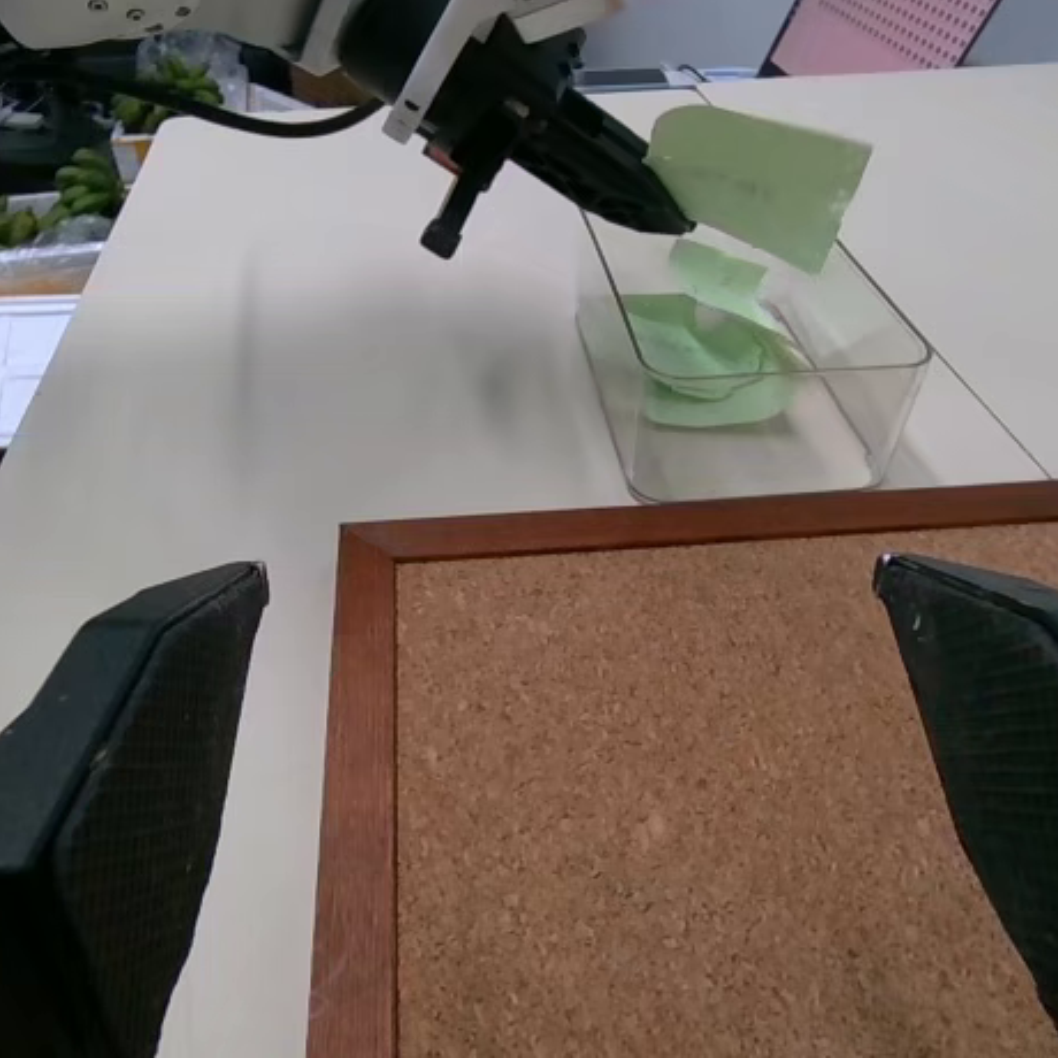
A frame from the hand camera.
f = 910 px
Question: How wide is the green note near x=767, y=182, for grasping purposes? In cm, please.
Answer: 4.3 cm

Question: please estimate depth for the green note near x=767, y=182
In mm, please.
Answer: 317 mm

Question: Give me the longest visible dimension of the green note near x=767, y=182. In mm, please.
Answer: 75 mm

